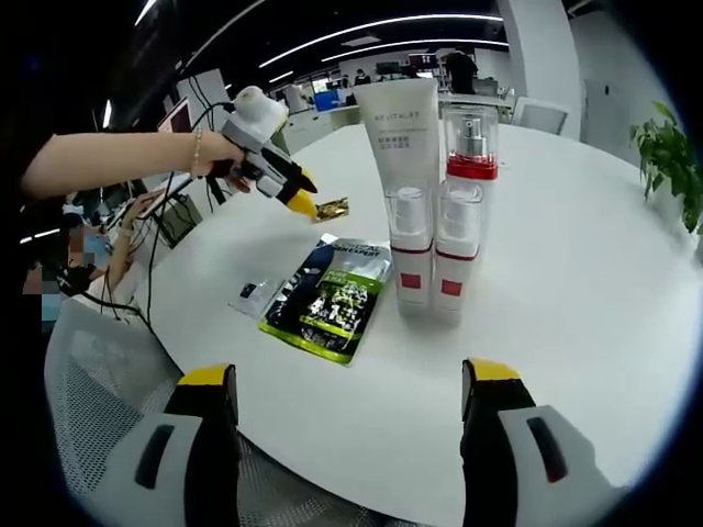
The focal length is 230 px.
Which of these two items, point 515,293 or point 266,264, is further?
point 266,264

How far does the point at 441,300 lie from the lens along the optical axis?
0.168m

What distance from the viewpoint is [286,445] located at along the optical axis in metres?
0.139

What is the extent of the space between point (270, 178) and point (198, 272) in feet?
0.744

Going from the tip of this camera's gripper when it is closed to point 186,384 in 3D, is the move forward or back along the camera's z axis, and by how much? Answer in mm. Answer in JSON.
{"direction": "back", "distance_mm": 53}

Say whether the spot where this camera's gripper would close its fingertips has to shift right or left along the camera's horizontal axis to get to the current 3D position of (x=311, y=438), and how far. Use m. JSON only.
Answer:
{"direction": "left", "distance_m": 0.041}

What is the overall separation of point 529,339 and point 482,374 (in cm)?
11.9

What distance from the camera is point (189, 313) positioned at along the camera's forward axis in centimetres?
28.3

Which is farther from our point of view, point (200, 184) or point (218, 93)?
point (218, 93)

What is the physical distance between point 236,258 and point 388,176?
0.960ft

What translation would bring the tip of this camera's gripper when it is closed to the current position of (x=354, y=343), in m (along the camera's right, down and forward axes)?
(-0.007, 0.015, 0.070)

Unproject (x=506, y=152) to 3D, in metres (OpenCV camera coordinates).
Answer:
(0.417, -0.296, 0.456)

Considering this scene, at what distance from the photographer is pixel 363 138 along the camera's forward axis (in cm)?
75.6

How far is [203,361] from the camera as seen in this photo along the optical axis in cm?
21.5

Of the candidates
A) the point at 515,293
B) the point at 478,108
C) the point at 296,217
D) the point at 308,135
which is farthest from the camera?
the point at 308,135

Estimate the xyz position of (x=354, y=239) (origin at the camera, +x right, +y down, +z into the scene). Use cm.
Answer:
(0.7, -3.3, 31.0)

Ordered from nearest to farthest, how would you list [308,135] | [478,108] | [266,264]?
1. [478,108]
2. [266,264]
3. [308,135]

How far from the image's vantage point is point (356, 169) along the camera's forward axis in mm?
516

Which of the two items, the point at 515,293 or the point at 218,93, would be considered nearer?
the point at 515,293

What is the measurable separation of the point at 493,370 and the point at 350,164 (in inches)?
22.25

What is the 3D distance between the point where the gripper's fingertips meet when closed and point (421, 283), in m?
0.071

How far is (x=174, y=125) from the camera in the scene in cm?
51.8

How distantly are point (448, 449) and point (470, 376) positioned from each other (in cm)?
8.4

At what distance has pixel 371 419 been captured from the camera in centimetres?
14.6

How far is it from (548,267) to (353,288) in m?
0.233

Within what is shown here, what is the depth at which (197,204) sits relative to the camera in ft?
5.660

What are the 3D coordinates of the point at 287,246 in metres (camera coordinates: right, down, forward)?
(-0.093, -0.027, 0.342)
